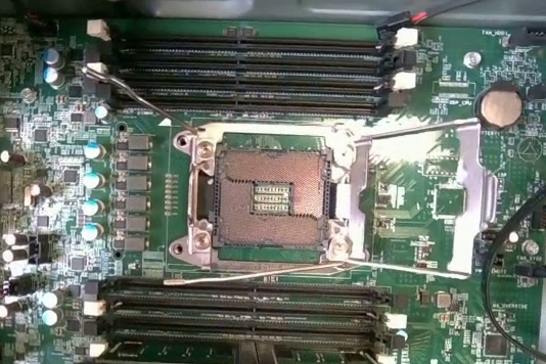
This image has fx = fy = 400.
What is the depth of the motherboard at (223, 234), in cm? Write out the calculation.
Real size ≈ 25.1 cm
Endpoints: (1, 232), (491, 238)
Size in the image = √((491 − 1)² + (238 − 232)²) = 490 px
Depth = focal length × real size ÷ size in the image = 400 × 25.1 ÷ 490 = 20.5 cm
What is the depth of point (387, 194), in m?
0.207
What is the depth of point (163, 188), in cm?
21.0
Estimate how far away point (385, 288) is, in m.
0.209
